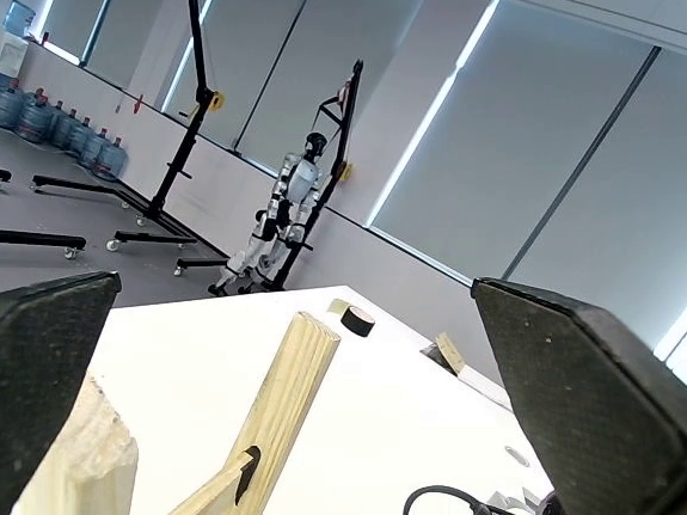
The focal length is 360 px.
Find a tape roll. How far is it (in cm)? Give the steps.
Pixel: (356, 320)
Opposite edges: (344, 313), (371, 329)
Apparent span = sqrt((371 - 344)^2 + (329 - 313)^2) = 31 px
True span ≈ 8.7 cm
Depth = focal length * true span / apparent span = 360 * 8.7 / 31 = 101.0 cm
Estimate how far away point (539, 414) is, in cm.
7.1
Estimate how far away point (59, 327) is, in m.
0.073
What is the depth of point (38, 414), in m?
0.067
